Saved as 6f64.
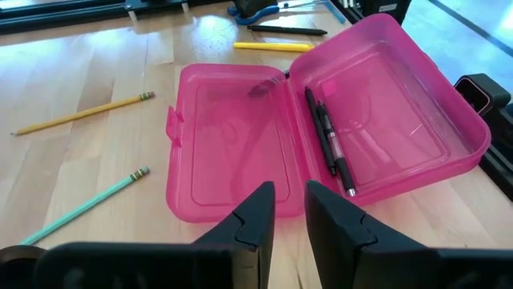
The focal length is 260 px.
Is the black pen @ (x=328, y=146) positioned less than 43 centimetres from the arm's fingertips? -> yes
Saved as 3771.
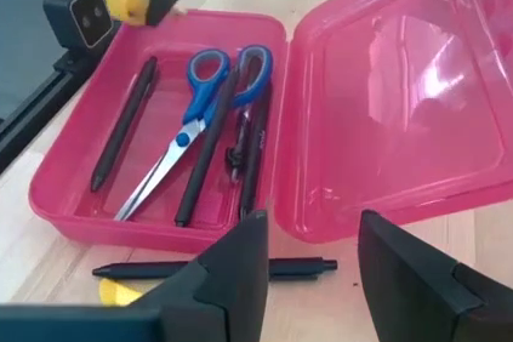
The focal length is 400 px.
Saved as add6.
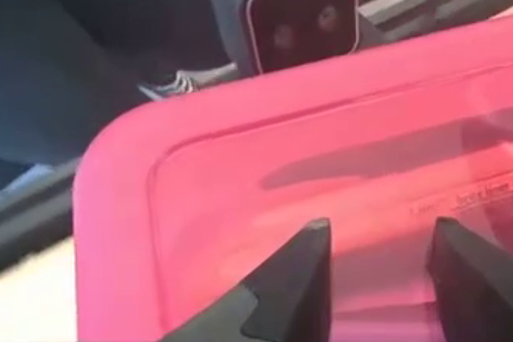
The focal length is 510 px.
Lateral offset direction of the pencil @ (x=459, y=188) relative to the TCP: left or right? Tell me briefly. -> Easy: right.
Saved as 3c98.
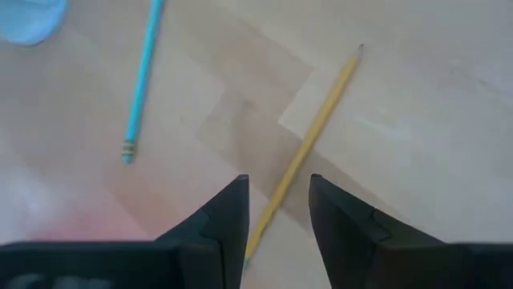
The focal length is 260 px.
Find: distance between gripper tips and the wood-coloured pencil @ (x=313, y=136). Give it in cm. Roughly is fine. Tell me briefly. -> Around 8 centimetres, I'd say.
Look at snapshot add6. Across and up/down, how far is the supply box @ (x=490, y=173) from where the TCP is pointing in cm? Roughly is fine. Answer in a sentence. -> Move the gripper 3 centimetres right and 0 centimetres up.
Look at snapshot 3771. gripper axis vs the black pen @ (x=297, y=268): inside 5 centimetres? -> no
